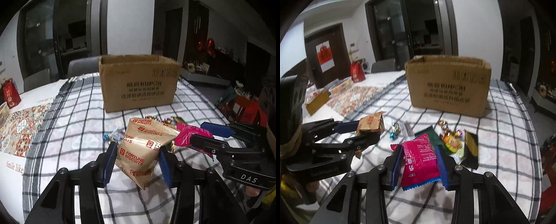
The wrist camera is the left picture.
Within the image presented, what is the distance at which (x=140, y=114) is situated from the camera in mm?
323

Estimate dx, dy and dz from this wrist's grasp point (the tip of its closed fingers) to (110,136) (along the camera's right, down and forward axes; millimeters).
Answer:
(-64, 12, 116)

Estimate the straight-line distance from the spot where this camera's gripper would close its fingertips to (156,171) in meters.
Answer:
0.107

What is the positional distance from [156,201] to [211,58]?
10.392ft

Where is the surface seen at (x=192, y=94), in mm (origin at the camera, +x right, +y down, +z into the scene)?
(267, -111, 448)

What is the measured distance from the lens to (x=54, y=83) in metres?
0.551

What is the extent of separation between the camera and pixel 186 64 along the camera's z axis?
79.79 inches

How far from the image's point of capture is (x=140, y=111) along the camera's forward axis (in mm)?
334

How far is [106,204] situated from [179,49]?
9.846ft

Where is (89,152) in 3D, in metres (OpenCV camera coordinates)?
(-0.109, 0.081, 0.220)

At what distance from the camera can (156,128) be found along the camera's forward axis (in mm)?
111

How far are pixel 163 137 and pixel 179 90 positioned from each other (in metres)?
0.432

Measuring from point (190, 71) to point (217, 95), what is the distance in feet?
3.280

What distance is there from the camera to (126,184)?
0.172 metres

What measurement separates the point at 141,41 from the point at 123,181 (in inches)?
57.67

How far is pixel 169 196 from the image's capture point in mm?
152

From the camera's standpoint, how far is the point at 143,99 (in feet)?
1.046

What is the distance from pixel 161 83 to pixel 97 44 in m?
1.375

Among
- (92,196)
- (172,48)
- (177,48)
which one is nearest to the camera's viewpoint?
(92,196)

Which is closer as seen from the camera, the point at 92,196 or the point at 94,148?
the point at 92,196

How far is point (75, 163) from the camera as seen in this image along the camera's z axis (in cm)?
19.4

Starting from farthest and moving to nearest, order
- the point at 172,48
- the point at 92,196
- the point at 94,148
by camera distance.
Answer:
the point at 172,48 → the point at 94,148 → the point at 92,196

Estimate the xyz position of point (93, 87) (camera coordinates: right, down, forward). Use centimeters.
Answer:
(-20.4, -14.0, 45.7)

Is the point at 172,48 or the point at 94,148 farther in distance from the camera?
the point at 172,48

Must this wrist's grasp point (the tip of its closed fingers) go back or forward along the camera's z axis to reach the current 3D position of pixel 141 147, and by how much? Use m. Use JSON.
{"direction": "back", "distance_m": 0.033}

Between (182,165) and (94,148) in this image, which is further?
(94,148)

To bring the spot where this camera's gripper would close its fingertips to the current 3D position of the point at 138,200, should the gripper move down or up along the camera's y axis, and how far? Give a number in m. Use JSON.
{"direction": "down", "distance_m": 0.117}
